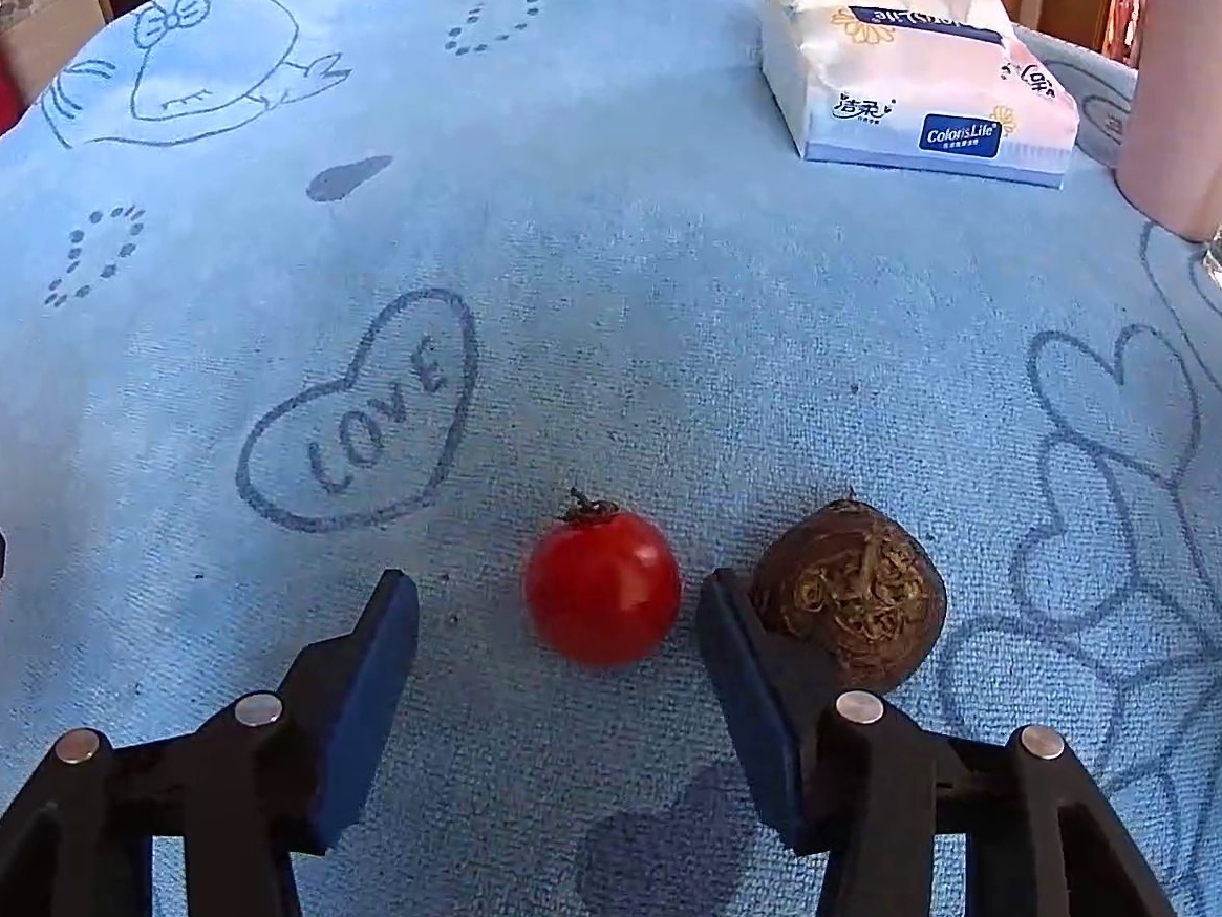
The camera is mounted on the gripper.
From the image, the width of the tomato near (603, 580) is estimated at 0.03 m.
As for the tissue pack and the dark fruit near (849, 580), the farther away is the tissue pack.
